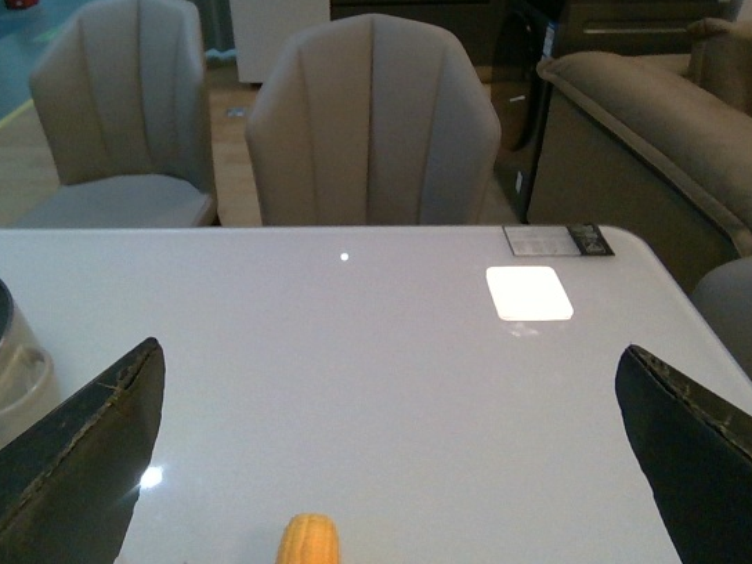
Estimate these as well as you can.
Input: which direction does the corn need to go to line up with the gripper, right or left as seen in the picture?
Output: right
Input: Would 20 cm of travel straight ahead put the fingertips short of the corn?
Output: no
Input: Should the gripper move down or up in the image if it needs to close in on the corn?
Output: down
